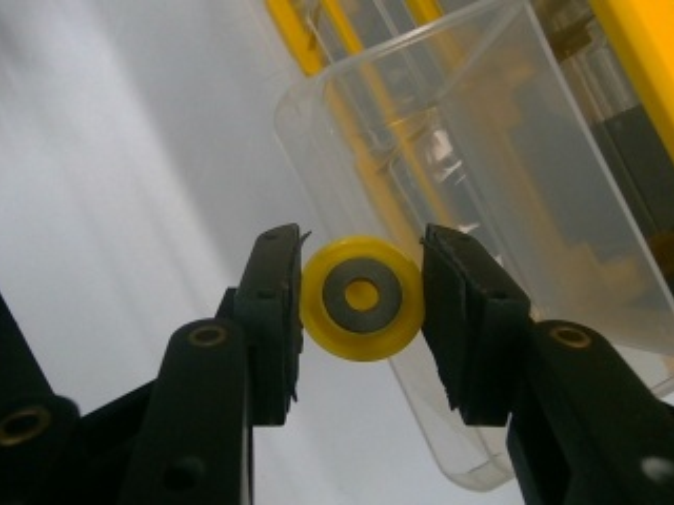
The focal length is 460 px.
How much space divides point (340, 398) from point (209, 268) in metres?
0.164

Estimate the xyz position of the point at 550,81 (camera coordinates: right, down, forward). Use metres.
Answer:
(0.064, -0.051, 0.138)

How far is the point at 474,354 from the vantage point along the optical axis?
0.244ft

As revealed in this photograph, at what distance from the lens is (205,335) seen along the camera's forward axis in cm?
7.1

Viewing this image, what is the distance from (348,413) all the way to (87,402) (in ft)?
0.734

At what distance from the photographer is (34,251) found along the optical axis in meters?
0.378

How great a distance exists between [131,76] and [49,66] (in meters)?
0.069

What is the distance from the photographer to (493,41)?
156 millimetres

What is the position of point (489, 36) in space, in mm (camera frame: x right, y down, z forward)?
(51, -73, 154)

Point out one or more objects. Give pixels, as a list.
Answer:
- small yellow wheel (344, 329)
- clear plastic drawer (536, 177)

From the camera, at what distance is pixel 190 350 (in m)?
0.067

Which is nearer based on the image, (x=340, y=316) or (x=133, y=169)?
(x=340, y=316)

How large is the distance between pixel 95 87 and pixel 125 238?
5.35 inches

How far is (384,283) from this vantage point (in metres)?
0.088

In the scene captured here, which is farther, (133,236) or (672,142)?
(133,236)

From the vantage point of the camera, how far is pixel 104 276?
38.5 cm

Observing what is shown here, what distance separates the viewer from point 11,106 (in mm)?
382

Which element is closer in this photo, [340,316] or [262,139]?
[340,316]
